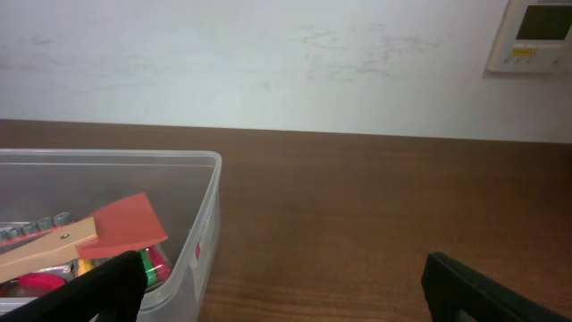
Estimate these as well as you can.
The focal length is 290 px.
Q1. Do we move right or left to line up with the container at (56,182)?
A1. Left.

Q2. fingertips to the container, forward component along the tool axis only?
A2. 21.8 cm.

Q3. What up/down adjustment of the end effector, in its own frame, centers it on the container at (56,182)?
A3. Down: 9.0 cm.

